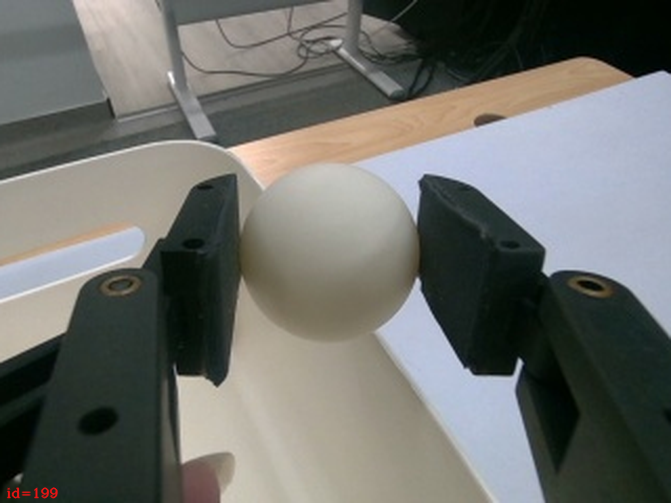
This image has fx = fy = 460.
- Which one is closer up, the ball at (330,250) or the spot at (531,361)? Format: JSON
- {"answer": "spot at (531,361)"}
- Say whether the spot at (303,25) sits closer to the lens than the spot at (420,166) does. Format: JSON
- {"answer": false}
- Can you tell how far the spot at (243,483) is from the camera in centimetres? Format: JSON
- {"answer_cm": 23.9}
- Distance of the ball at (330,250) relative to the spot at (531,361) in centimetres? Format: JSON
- {"answer_cm": 4.6}
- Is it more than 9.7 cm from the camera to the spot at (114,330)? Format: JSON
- {"answer": false}
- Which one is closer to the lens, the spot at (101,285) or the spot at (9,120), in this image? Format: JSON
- {"answer": "spot at (101,285)"}
